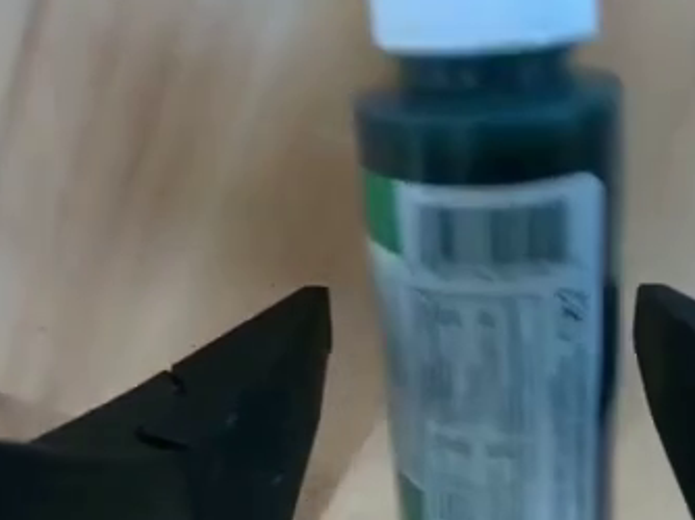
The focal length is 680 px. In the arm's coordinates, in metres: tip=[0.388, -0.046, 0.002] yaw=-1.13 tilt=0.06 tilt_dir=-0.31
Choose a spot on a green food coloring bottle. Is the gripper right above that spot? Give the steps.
Green food coloring bottle: pixel (487, 300)
Spot straight below the gripper: (486, 319)
Gap right in the picture ≈ -0.003 m
Gap up in the picture ≈ 0.016 m
Picture right, in the arm's axes = (cos(yaw), sin(yaw)) = (cos(-1.13), sin(-1.13)) = (0.427, -0.904)
Picture up, in the arm's axes = (-sin(yaw), cos(yaw)) = (0.904, 0.427)
Move = gap right * picture right + gap up * picture up = -0.003 * (0.427, -0.904) + 0.016 * (0.904, 0.427) = (0.013, 0.010) m
New position = tip + move = (0.388, -0.046) + (0.013, 0.010) = (0.401, -0.036) m
Length of the move = sqrt(0.013^2 + 0.010^2) = 0.016 m
Lined up (within 0.02 m)? 0.016 < 0.02, so yes
